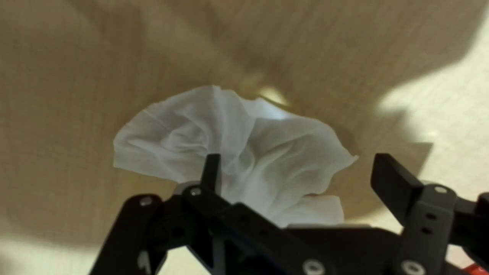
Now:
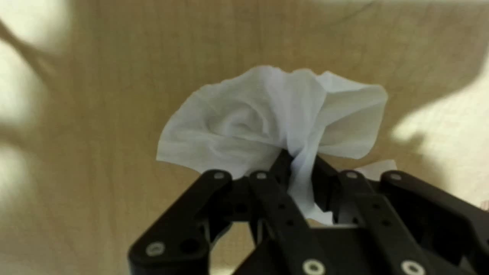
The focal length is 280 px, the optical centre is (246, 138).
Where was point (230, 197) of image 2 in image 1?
on the gripper
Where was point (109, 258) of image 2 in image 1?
hidden
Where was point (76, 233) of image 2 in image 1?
hidden
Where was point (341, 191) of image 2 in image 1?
on the gripper
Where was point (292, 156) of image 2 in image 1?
moved
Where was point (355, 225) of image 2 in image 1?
on the gripper
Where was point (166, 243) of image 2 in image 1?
on the gripper
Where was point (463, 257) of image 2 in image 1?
on the gripper
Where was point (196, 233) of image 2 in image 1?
on the gripper
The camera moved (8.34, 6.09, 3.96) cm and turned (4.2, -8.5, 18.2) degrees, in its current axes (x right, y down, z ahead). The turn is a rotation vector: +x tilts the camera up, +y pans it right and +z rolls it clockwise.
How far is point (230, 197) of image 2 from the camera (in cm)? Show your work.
Match in image 1: it moves with the camera, so can't triangulate
Depth by eye ≈ 11.1 cm
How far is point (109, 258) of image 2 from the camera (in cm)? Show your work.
Match in image 1: hidden, so can't triangulate
Depth by eye ≈ 22.3 cm
